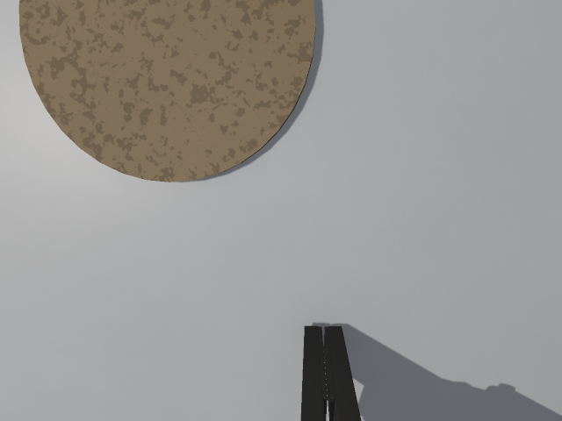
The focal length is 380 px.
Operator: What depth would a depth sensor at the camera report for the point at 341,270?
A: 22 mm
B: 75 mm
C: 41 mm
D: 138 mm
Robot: D: 138 mm
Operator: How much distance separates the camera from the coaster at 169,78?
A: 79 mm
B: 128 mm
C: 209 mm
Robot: B: 128 mm
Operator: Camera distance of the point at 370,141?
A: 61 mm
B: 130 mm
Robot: B: 130 mm
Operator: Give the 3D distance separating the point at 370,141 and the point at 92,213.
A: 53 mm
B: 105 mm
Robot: B: 105 mm
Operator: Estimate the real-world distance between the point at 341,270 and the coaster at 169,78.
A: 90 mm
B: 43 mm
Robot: A: 90 mm
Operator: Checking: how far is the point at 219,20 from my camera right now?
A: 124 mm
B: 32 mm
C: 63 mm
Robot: A: 124 mm
